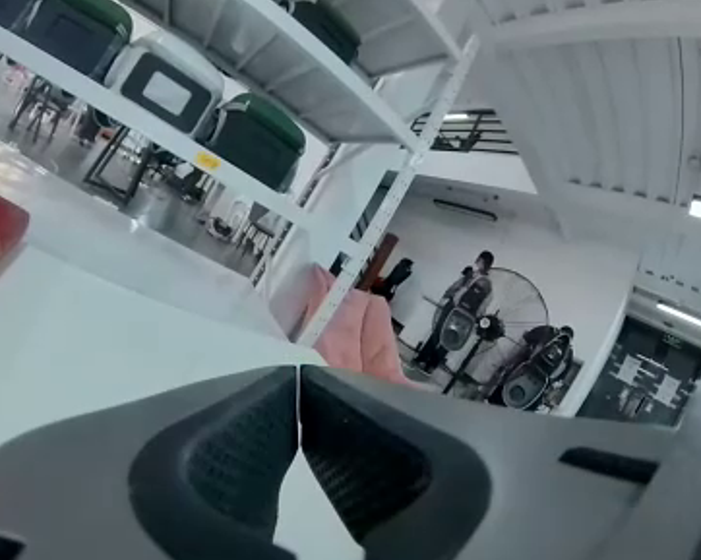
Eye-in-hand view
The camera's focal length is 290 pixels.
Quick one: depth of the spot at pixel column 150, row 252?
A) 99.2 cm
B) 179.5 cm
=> A
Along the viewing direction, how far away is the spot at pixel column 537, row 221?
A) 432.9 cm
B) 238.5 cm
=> A
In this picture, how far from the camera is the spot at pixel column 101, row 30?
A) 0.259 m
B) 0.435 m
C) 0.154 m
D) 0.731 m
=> B
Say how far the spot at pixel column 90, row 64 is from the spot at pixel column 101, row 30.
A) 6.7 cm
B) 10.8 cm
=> B
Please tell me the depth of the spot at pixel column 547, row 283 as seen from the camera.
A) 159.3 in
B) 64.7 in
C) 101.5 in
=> A
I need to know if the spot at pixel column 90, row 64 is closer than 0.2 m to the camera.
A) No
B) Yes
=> A
